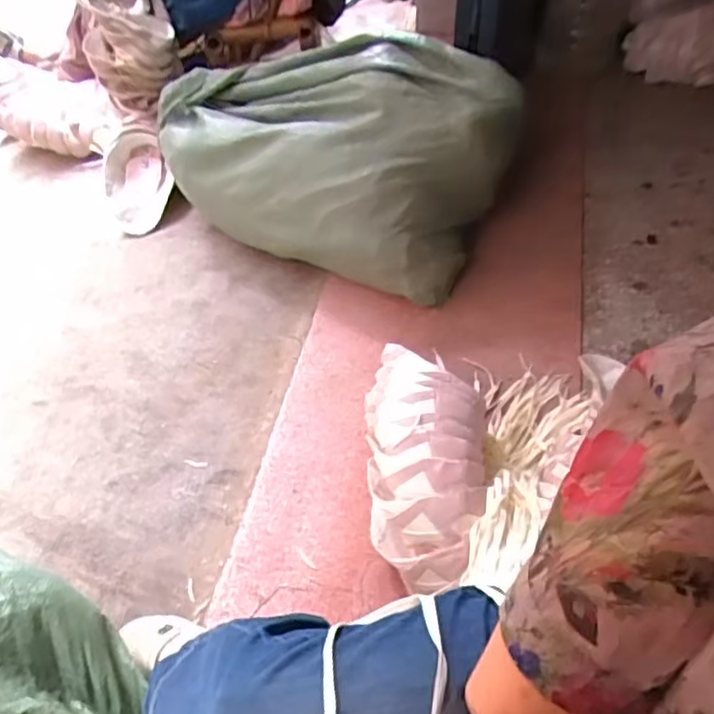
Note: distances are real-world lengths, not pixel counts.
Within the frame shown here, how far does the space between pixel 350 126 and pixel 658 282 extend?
2.272 ft

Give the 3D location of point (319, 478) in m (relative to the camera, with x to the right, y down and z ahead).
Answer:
(-0.060, 0.197, 1.009)

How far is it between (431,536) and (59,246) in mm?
1145

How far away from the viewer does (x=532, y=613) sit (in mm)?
288

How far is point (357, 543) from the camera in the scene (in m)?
0.928

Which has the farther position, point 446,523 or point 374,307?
point 374,307

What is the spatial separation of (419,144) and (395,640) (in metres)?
0.879

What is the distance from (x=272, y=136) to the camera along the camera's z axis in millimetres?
1181

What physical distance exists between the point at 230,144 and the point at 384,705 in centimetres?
107.2

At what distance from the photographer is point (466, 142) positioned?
3.729 ft

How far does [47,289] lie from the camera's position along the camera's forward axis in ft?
4.569

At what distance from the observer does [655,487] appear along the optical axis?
264 millimetres

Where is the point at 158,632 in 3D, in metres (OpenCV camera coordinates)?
(-0.260, 0.361, 0.815)

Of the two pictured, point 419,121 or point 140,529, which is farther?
point 419,121

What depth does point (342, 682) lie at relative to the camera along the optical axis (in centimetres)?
40.7

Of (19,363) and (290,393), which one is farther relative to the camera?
(19,363)

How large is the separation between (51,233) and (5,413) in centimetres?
52.0

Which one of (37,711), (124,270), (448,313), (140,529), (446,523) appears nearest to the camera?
(37,711)

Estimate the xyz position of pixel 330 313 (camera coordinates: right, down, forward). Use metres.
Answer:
(-0.053, -0.085, 1.223)

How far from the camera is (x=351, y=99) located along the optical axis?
45.66 inches

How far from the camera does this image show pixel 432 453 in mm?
837

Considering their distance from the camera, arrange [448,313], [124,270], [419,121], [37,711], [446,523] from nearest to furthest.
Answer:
[37,711] → [446,523] → [419,121] → [448,313] → [124,270]

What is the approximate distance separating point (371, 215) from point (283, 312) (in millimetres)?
282
